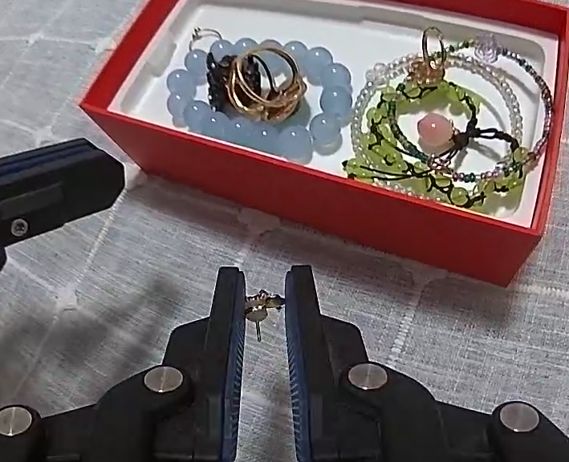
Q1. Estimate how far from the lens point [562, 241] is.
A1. 173 mm.

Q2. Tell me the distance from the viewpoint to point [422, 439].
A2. 68 mm.

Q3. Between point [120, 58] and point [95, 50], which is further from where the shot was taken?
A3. Point [95, 50].

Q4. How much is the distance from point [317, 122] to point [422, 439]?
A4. 131 mm.

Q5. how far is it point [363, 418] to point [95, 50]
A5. 283 mm.

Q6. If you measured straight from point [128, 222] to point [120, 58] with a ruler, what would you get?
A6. 77 mm.

